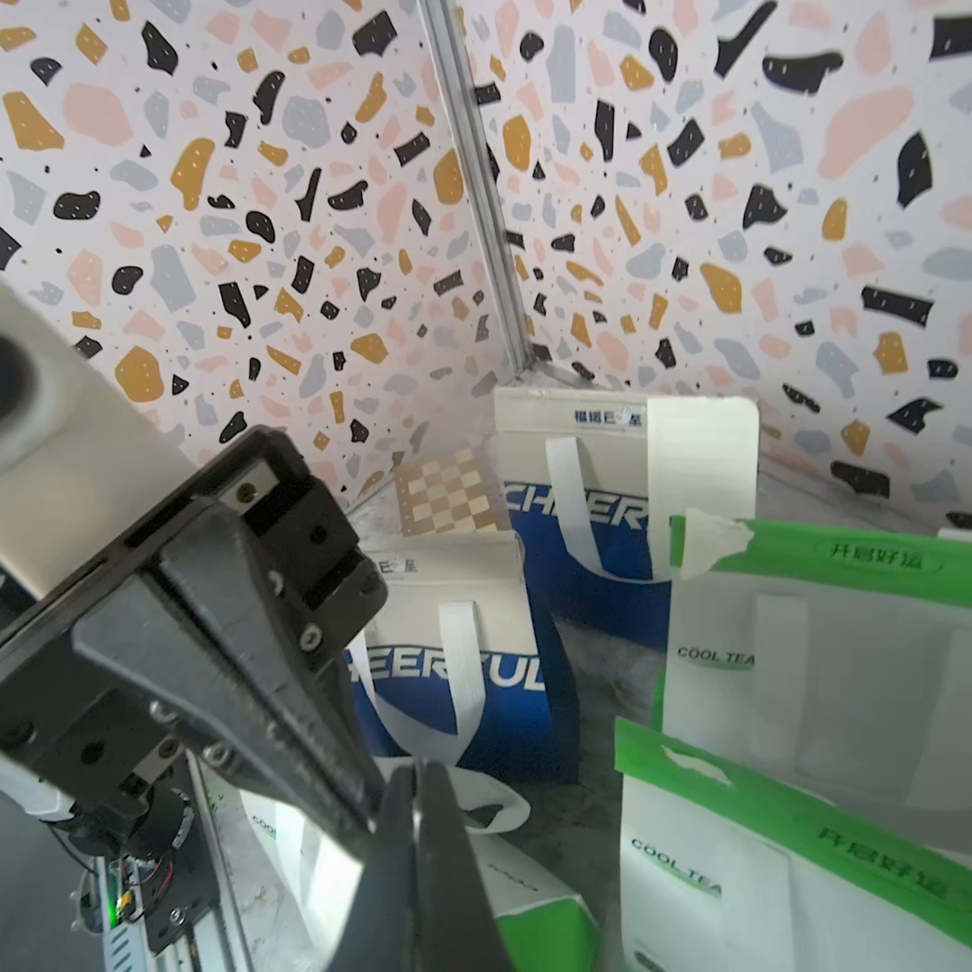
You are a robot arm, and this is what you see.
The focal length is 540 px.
Laterally, the green-and-white bag seen at (768, 882) lies away from the gripper tips by 14.3 centimetres to the right.
The approach depth from the fingertips to the green-and-white bag seen at (768, 882) is about 7.1 centimetres.
In the gripper's frame, the green-and-white bag seen at (768, 882) sits relative to its pointing line, up or down, at 15.0 centimetres down.
